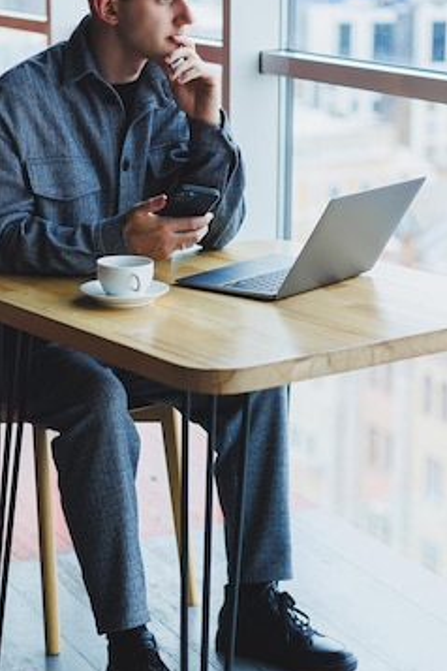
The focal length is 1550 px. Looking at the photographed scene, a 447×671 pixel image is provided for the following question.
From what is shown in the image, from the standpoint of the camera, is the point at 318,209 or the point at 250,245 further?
the point at 318,209

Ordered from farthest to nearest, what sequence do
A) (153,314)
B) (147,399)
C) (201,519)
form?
(201,519) > (147,399) > (153,314)

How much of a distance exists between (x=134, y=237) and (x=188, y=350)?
0.46 meters

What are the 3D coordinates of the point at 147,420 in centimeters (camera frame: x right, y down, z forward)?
(-14, 15, 282)

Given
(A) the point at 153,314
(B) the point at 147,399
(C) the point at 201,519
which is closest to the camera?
(A) the point at 153,314

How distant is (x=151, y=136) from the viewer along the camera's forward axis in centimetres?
276

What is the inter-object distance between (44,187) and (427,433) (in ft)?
3.16

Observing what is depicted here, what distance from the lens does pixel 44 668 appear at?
2.74 m

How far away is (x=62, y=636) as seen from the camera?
9.39 ft

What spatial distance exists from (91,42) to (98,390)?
2.18ft

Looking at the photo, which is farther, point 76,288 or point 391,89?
point 391,89

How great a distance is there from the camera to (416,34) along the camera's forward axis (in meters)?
3.12

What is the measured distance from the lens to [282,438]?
2677mm

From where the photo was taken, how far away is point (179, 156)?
2794mm

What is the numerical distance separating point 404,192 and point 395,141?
2.60ft

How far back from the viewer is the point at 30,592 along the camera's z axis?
3068 mm

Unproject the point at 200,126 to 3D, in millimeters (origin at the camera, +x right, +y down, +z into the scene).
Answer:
(-42, -371, 2754)

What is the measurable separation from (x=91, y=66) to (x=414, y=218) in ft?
2.60

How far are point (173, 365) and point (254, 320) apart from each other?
0.94 feet

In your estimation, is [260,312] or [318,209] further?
[318,209]

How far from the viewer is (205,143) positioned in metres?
2.75

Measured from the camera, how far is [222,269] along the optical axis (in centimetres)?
260

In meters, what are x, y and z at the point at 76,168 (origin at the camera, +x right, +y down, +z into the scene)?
(-0.25, -0.29, 2.66)
